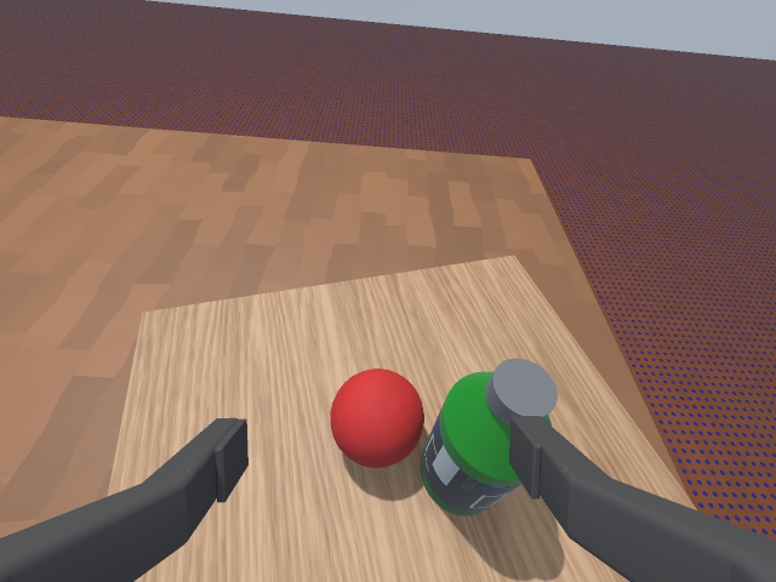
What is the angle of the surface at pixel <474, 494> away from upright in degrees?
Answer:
0°
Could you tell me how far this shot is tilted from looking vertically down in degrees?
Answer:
41°
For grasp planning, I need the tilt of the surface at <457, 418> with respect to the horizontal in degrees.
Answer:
57°
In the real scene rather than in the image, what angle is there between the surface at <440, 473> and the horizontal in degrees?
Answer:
90°
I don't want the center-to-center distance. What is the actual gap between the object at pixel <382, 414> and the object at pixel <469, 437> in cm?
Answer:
0.5 cm
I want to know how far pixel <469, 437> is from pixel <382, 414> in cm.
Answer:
6.3 cm
